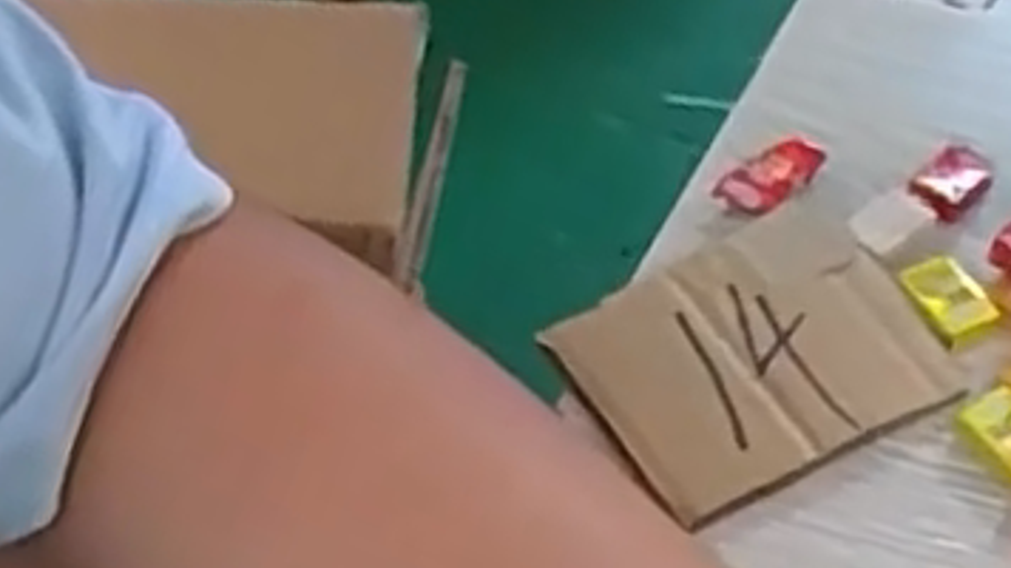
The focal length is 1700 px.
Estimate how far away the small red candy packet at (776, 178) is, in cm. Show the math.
Endpoints: (720, 208), (823, 148)
Actual size ~ 3.5 cm
Size in the image = sqrt((823 - 720)**2 + (208 - 148)**2) = 119 px
Depth = focal length * actual size / size in the image = 1700 * 3.5 / 119 = 50.0 cm
